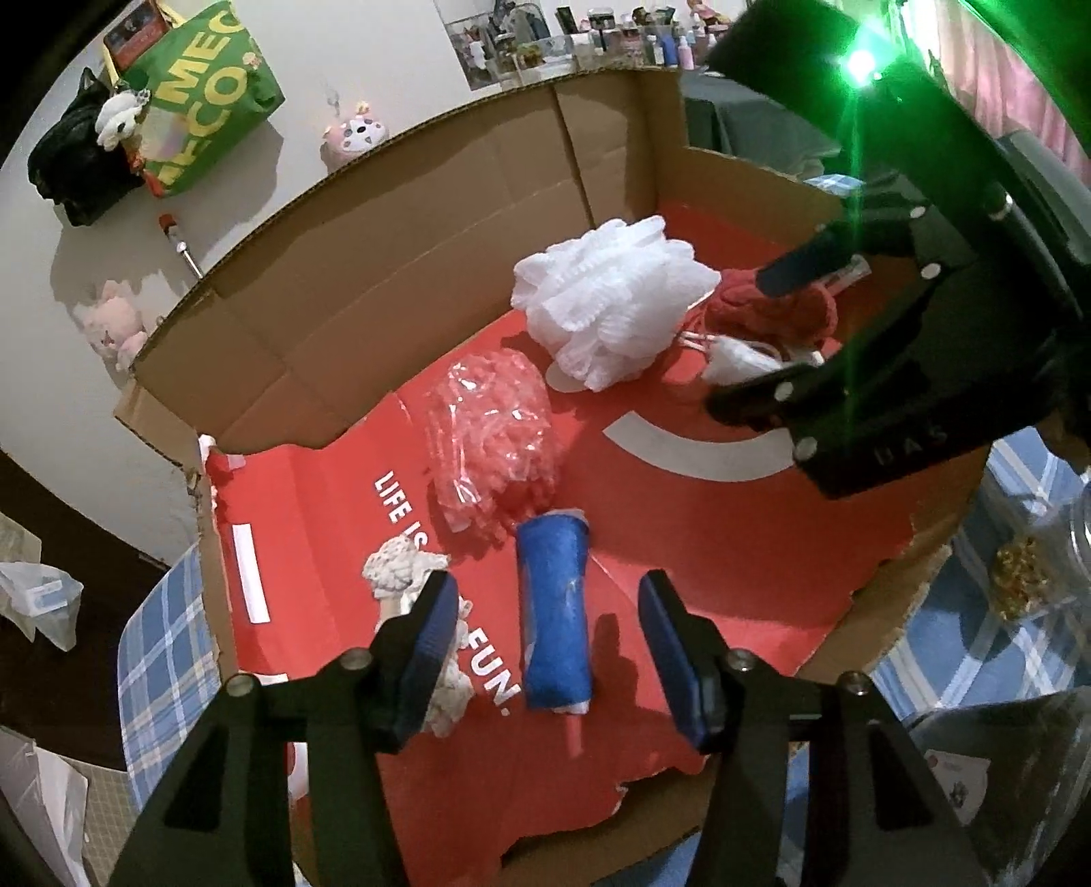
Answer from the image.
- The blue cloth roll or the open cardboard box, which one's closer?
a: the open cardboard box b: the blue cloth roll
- b
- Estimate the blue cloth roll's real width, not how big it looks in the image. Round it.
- 1 in
